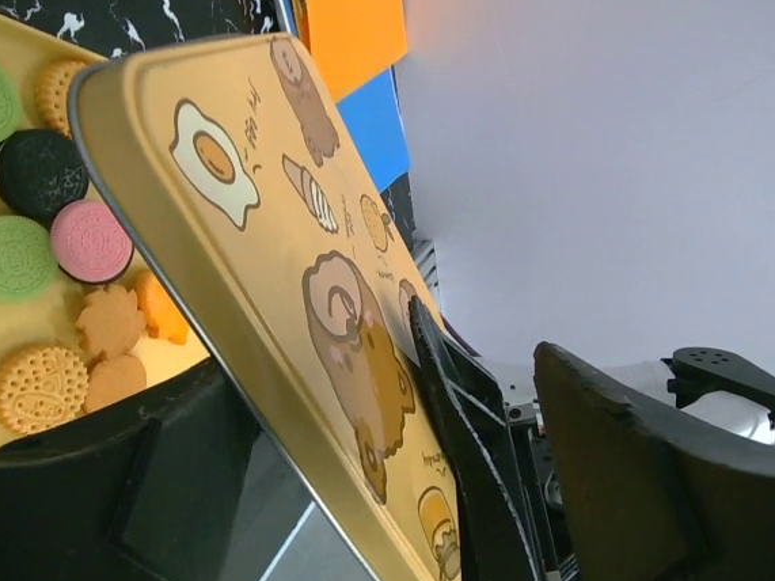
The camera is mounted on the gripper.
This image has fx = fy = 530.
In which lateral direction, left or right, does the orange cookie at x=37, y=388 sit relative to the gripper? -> Left for the orange cookie at x=37, y=388.
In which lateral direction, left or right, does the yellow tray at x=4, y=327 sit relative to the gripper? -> Left for the yellow tray at x=4, y=327.
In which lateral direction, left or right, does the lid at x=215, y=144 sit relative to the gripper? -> Left for the lid at x=215, y=144.
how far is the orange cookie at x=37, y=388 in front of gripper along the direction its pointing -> Approximately 48 millimeters.
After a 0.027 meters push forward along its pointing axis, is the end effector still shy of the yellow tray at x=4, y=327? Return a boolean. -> true
